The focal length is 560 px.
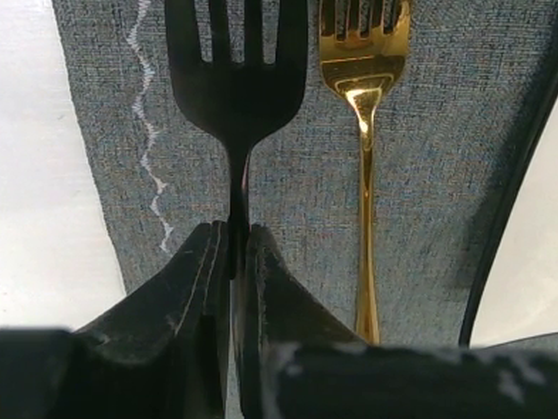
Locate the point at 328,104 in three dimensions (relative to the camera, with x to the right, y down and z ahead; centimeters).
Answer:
(1.5, -3.1, 16.4)

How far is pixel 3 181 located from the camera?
0.587 ft

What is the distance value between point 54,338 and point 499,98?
0.505 feet

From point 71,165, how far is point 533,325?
0.616 ft

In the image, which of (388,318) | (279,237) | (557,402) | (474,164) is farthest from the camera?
(388,318)

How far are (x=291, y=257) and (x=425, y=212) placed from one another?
52mm

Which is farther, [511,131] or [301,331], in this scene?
[511,131]

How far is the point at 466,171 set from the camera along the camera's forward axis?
0.18 metres

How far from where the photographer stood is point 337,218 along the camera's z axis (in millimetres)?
202

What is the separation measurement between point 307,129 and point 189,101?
58 mm

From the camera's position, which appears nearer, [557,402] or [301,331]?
[557,402]

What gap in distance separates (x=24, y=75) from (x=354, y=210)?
0.12 m

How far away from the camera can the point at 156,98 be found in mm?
158

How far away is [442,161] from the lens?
182mm

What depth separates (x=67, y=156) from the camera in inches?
6.81

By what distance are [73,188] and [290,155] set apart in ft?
0.24

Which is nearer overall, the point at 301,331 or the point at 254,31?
the point at 301,331

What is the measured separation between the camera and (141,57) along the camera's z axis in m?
0.15

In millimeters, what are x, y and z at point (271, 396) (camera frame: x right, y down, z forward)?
(0, 11, 32)

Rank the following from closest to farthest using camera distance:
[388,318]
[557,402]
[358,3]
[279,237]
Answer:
[557,402], [358,3], [279,237], [388,318]

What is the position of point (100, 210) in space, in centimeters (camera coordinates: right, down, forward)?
(-6.3, 0.0, 19.2)

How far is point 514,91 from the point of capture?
159 millimetres

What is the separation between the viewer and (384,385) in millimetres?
33
